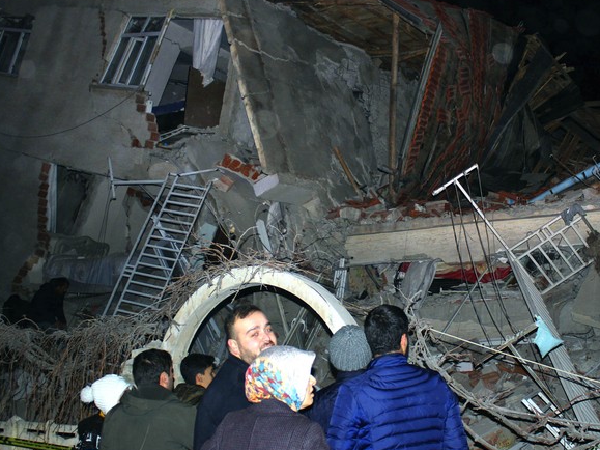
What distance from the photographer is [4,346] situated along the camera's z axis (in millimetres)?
7120

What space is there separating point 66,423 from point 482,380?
5.23m

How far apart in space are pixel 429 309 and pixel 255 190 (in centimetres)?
348

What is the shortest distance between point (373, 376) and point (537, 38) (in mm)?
12785

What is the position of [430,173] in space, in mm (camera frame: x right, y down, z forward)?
(2564, -1008, 12761)

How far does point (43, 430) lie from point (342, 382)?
3.88 metres

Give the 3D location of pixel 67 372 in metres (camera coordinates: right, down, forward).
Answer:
(-2.29, 1.46, 6.64)

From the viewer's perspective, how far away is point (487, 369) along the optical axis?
8956 millimetres

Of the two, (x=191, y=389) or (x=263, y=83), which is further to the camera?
(x=263, y=83)

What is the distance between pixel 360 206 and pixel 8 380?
6.30m

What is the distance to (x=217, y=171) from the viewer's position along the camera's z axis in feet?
36.5

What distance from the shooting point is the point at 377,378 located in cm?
326

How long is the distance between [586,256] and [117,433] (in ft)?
22.7

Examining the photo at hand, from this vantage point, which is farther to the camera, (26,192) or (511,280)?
(26,192)

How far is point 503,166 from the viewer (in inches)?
558

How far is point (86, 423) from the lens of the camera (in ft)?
14.5

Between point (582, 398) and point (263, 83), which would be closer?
point (582, 398)

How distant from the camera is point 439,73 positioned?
1185 cm

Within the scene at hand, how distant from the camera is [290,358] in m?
3.00

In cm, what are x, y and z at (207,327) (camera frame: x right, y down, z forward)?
(-142, 158, 1025)

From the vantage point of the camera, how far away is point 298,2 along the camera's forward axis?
12015 millimetres

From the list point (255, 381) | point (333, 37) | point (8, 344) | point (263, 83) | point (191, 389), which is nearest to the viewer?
point (255, 381)

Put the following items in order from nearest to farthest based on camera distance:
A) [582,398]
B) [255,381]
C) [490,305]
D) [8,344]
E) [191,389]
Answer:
1. [255,381]
2. [191,389]
3. [582,398]
4. [8,344]
5. [490,305]
